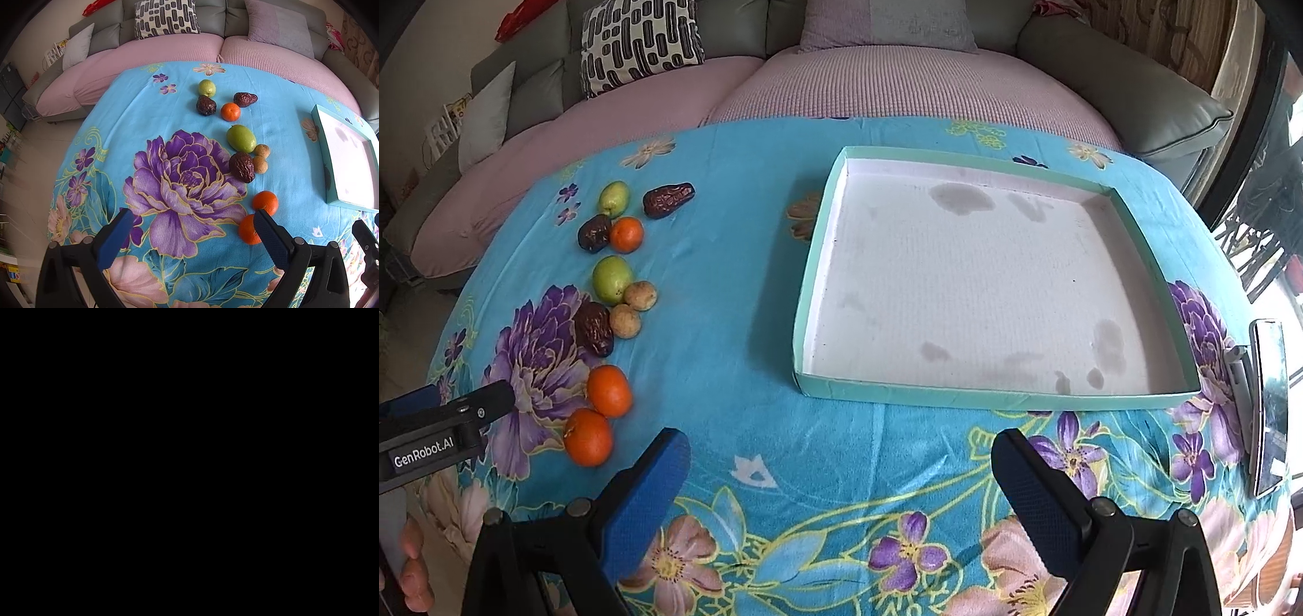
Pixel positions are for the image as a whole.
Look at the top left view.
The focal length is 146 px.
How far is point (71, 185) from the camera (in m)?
0.212
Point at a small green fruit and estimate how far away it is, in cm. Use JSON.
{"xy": [207, 88], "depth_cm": 26.6}
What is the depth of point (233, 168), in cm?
19.4
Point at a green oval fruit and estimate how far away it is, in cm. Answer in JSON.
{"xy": [241, 138], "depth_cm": 20.4}
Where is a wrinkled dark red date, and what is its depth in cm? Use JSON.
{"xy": [242, 167], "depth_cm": 18.5}
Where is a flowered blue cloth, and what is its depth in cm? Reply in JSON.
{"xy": [142, 118], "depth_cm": 26.3}
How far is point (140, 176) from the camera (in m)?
0.212
